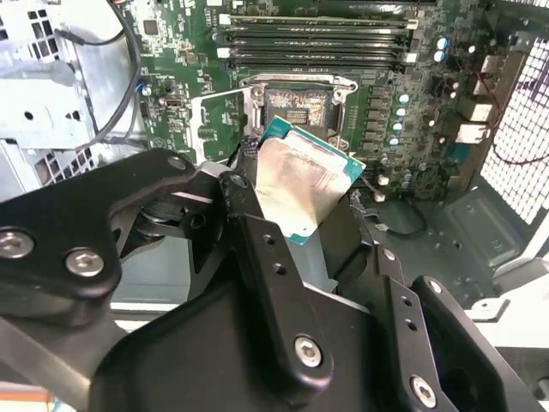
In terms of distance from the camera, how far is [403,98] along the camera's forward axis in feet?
0.958

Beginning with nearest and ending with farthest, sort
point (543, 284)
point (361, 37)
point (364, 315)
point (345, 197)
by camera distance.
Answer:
1. point (364, 315)
2. point (345, 197)
3. point (543, 284)
4. point (361, 37)

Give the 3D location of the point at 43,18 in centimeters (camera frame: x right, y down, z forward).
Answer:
(-18.2, -14.8, 26.7)

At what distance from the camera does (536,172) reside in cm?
23.5

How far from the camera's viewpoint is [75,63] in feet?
0.978

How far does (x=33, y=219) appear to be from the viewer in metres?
0.062

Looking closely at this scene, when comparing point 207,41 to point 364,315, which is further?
point 207,41

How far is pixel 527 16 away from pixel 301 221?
8.37 inches

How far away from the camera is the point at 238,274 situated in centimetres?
8.3

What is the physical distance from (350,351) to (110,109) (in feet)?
1.078

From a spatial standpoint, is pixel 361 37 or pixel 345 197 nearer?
pixel 345 197

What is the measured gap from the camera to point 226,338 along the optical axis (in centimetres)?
6.4

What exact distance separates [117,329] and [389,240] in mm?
290

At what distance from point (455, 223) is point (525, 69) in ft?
0.417

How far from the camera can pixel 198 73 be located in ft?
0.956

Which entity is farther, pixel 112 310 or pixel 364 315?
pixel 112 310

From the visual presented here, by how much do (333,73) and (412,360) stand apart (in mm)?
260

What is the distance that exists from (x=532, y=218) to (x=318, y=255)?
16.0cm

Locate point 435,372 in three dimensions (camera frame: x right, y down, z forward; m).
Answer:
(0.035, 0.036, 0.073)

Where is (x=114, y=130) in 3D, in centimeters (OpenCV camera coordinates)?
(-15.8, -7.3, 33.8)

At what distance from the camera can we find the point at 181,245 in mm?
306

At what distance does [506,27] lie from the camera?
10.02 inches

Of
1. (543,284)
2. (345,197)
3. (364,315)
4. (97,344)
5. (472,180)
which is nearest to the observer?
(97,344)
